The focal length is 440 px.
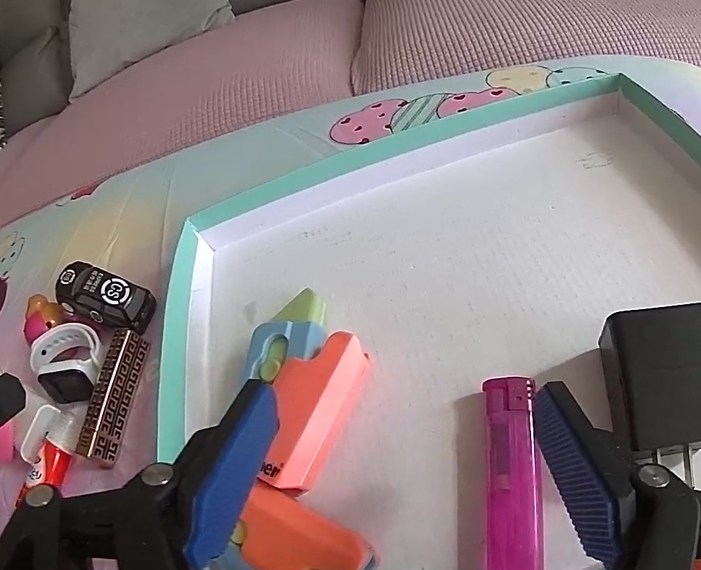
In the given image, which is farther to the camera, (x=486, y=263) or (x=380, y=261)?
(x=380, y=261)

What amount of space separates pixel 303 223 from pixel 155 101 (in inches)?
16.64

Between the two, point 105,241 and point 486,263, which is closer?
point 486,263

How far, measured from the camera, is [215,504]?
3.01 inches

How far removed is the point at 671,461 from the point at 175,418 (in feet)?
0.68

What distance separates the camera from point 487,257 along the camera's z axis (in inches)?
8.09

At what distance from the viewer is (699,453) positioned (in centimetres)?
11.9

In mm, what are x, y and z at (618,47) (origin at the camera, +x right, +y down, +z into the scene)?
(266, -242, 341)

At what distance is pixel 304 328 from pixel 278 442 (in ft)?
0.17

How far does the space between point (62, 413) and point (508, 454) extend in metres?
0.25

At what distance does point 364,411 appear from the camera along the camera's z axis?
0.595 ft

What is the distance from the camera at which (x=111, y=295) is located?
245 mm

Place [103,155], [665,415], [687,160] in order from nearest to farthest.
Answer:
[665,415], [687,160], [103,155]

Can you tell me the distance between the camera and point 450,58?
0.40 metres

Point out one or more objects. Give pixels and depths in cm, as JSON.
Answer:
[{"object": "black charger", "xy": [663, 383], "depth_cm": 11.6}, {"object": "purple lighter", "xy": [509, 481], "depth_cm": 13.7}, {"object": "teal-rimmed tray", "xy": [645, 174], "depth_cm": 20.2}]

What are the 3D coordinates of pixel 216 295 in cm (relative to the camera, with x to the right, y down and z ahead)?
(-7.8, 0.7, 25.2)

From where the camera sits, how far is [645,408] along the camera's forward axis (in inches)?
4.55

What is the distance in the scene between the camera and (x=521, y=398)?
0.15 metres
